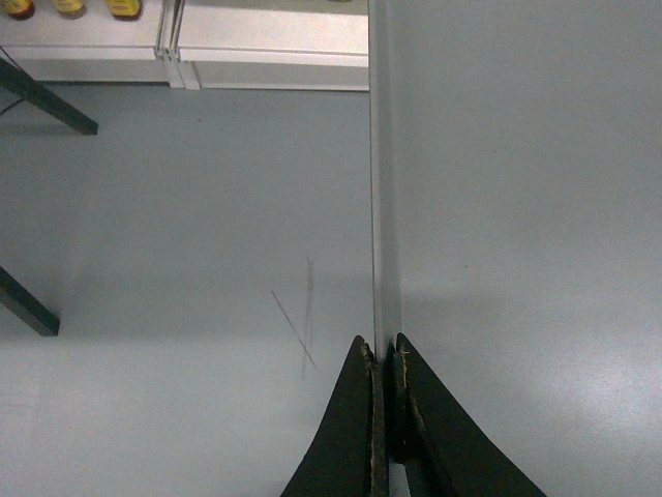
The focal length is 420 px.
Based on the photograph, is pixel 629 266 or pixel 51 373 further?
pixel 51 373

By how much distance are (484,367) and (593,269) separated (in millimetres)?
44

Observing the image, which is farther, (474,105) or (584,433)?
(474,105)

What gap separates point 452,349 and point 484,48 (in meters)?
0.100

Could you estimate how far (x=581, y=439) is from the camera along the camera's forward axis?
101 mm

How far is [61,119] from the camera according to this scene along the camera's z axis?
3.309ft

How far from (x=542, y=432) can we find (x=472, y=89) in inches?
4.01

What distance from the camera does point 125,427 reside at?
0.865 m

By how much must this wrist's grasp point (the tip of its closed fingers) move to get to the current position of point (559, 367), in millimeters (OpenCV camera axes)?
(48, 6, 7)

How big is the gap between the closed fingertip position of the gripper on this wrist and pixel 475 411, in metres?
0.030

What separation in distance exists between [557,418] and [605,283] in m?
0.041

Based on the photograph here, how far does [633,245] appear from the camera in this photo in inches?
4.72

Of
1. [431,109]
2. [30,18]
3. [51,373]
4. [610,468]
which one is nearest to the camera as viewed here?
[610,468]

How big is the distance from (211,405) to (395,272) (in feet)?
2.895

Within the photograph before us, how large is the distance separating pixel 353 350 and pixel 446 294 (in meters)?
0.038

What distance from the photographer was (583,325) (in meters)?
0.112

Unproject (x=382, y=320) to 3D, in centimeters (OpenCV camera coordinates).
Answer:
(0.9, 1.3, 8.6)

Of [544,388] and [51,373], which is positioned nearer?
[544,388]

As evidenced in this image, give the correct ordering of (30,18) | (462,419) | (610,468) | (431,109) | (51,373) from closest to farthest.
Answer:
1. (462,419)
2. (610,468)
3. (431,109)
4. (51,373)
5. (30,18)

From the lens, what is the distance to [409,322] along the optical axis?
0.364 feet

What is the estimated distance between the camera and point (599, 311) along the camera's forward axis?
4.46 inches

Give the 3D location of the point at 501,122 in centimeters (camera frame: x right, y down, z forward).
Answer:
(5.1, -4.2, 13.2)

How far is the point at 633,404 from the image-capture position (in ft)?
0.347

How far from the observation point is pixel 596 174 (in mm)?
128

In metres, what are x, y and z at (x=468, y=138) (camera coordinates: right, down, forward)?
(0.040, -0.036, 0.129)

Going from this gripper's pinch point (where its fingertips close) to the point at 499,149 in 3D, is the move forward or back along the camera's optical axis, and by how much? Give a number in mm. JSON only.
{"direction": "forward", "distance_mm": 29}

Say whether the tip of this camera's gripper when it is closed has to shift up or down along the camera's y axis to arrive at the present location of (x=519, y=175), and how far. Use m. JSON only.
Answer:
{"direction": "up", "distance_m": 0.047}
